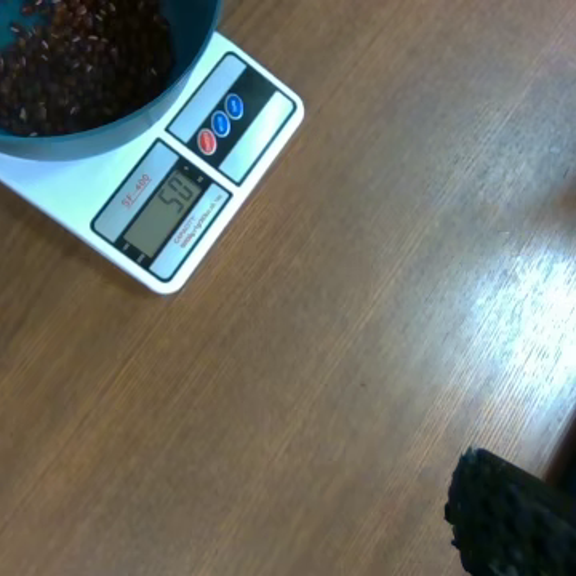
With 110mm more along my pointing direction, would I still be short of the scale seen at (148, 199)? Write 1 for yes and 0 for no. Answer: 1
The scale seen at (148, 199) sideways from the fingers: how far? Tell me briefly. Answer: The left/right gap between the gripper fingers and the scale seen at (148, 199) measures 41mm left.
